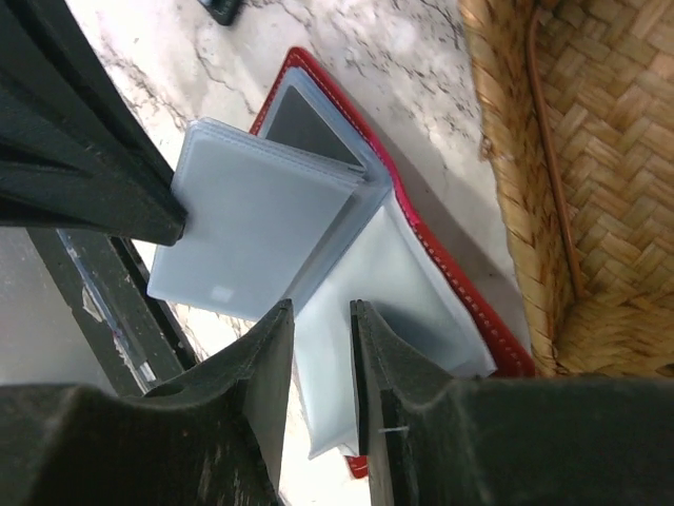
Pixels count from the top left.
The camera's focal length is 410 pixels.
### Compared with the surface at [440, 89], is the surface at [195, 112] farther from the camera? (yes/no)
yes

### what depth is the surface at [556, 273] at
0.12 m

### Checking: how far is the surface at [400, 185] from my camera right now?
0.14 m

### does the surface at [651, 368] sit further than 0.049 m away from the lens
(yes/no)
yes

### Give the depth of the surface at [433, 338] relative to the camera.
0.13 m

